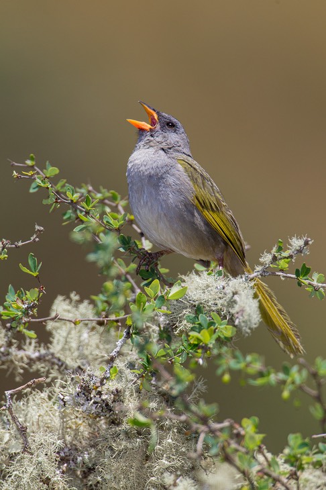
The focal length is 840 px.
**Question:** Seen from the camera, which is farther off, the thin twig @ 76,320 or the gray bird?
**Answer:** the gray bird

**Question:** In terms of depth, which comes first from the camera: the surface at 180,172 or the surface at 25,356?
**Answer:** the surface at 25,356

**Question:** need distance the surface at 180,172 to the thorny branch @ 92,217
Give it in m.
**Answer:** about 0.124 meters

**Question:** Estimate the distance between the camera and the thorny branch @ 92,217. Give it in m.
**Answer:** about 0.461 meters

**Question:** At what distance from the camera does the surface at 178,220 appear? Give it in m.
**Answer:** about 0.557 meters

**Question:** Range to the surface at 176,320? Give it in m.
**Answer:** about 0.437 meters

